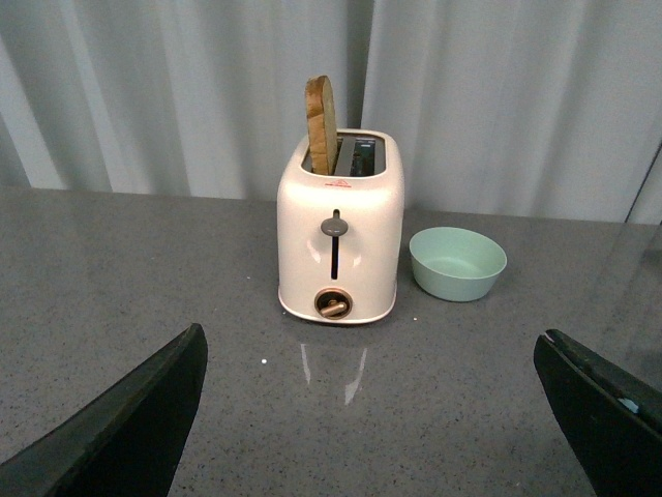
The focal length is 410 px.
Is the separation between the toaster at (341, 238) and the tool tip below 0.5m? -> Yes.
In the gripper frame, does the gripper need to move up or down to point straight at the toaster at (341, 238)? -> Down.
